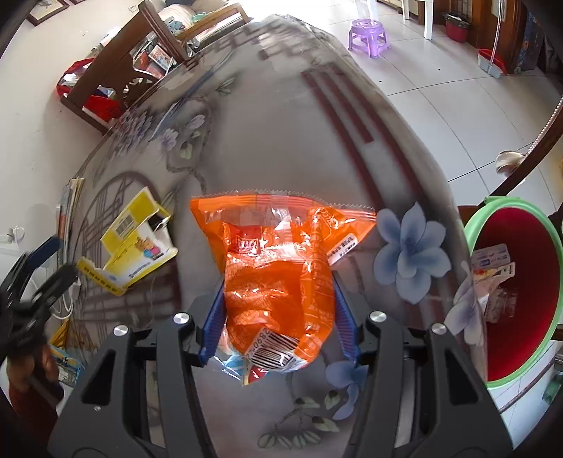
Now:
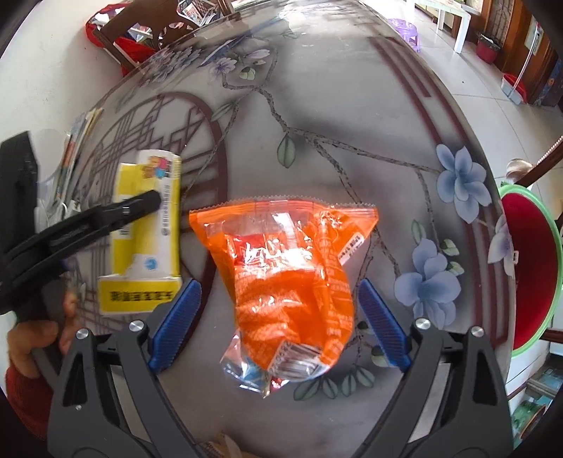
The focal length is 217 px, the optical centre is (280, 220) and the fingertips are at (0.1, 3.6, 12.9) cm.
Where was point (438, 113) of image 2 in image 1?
[382, 164]
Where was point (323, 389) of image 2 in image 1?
[279, 442]
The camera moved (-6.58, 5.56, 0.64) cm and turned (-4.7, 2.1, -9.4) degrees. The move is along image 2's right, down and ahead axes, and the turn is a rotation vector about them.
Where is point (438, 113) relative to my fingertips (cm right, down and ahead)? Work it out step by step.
In image 1: (382, 164)
Lens distortion: too large to triangulate
Depth ≈ 14.0 cm
Right of the camera ≈ 14.5 cm
Down from the camera ≈ -9.7 cm
Offset = (right, down, depth) − fingertips = (14.5, -9.7, 14.0) − (0.1, 3.6, 12.9) = (14.4, -13.3, 1.1) cm
Would the fingertips close on that exact spot? no
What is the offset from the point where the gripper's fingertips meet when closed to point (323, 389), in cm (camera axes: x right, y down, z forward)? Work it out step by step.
In image 1: (279, 442)
Lens distortion: too large to triangulate
Depth ≈ 11.8 cm
Right of the camera ≈ 3.1 cm
Down from the camera ≈ 12.0 cm
Offset = (right, down, depth) − fingertips = (3.1, 12.0, 11.8) − (0.1, 3.6, 12.9) = (3.0, 8.4, -1.1) cm
Would the fingertips close on that exact spot? no
